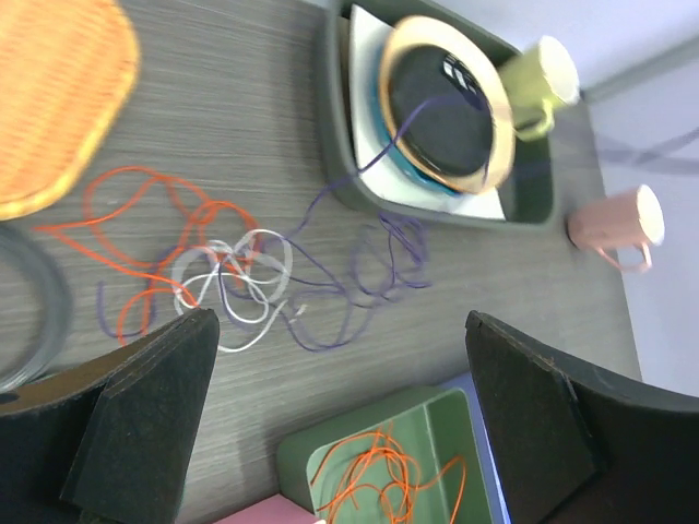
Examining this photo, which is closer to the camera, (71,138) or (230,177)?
(71,138)

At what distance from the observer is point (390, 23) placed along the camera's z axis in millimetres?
478

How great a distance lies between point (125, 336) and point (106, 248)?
2.59 inches

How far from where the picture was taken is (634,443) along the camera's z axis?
6.3 centimetres

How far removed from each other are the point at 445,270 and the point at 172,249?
30.8 centimetres

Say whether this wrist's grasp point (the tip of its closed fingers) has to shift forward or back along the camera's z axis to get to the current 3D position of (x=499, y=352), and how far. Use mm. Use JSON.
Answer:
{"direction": "back", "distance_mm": 34}

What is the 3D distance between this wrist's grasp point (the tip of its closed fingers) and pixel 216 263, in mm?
233

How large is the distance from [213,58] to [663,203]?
0.785 meters

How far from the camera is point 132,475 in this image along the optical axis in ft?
0.292

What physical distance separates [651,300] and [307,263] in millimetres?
704

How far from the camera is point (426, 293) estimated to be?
0.488m

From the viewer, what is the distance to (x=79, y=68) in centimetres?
30.5

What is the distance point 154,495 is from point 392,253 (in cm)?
38.6

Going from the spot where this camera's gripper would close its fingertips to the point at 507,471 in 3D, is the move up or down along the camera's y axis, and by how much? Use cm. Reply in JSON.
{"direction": "down", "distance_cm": 3.6}

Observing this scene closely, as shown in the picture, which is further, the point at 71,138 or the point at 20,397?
the point at 71,138

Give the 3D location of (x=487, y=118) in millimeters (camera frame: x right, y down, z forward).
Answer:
(158, -168, 492)

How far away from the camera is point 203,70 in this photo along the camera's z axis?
375mm

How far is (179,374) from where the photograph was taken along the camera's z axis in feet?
0.374

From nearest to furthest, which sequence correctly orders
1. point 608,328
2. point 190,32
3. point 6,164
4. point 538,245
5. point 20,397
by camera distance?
point 20,397 → point 6,164 → point 190,32 → point 538,245 → point 608,328

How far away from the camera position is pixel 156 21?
35.7 cm

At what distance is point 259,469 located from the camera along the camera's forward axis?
348 mm

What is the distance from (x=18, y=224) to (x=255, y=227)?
16.8 cm

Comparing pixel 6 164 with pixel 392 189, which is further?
pixel 392 189

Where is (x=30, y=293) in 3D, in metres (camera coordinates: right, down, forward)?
(-0.211, 0.019, 0.279)

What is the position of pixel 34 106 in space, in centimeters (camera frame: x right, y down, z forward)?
(-21.5, -10.7, 28.8)

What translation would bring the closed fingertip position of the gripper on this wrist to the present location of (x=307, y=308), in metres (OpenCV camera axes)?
(-0.037, 0.022, 0.248)

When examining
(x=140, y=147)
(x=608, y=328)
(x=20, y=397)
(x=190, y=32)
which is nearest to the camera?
(x=20, y=397)
